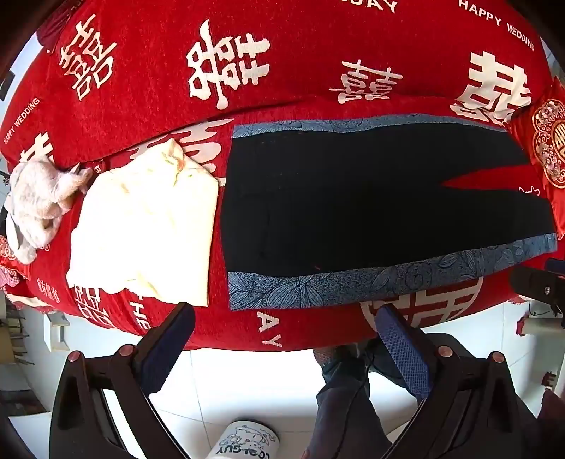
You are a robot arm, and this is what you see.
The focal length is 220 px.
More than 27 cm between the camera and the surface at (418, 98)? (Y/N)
Y
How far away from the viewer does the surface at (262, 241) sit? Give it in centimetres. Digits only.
31.8
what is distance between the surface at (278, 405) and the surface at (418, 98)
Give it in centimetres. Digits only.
119.3
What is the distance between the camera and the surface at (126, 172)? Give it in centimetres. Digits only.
43.9
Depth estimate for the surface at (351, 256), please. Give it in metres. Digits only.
0.299
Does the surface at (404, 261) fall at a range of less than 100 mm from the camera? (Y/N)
N
